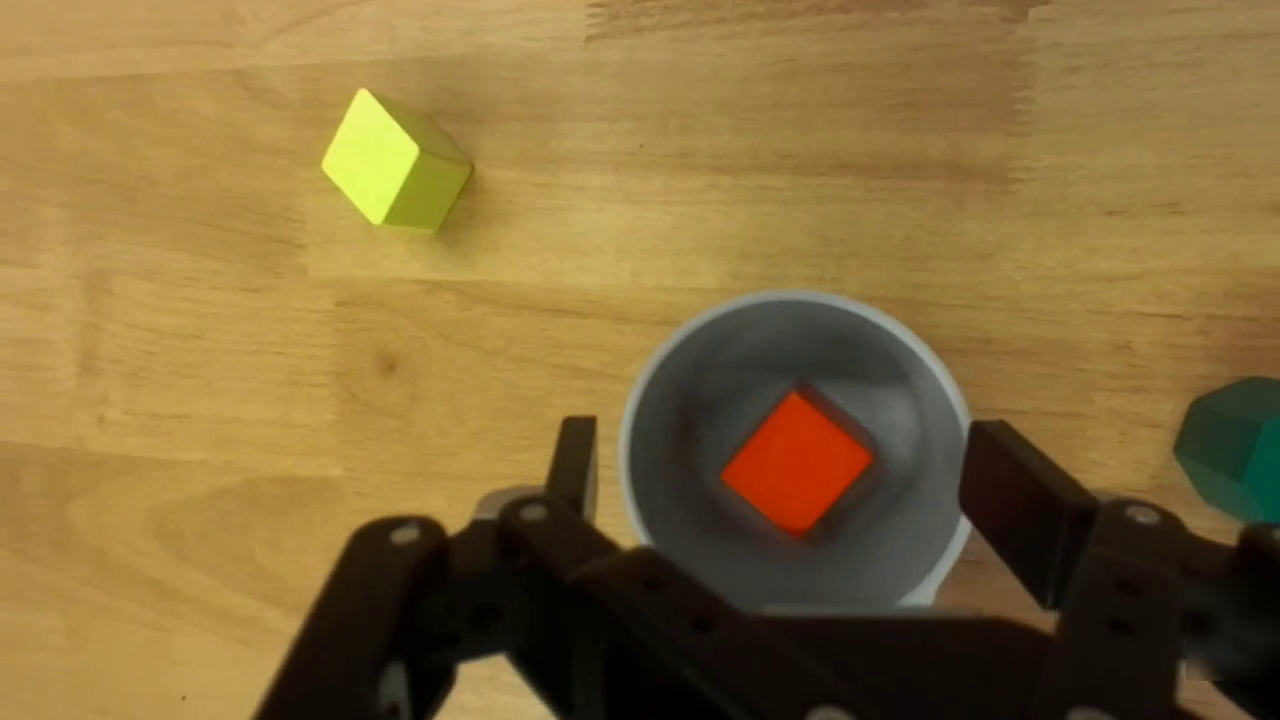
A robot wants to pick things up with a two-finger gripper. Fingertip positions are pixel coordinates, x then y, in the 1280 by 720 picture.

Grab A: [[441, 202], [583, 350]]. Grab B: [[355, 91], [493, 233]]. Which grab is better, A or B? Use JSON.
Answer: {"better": "B", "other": "finger_hits_object"}

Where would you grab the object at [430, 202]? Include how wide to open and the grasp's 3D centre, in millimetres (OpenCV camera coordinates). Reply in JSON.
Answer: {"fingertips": [[348, 238], [490, 96]], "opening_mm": 72, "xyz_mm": [-77, -66, 250]}

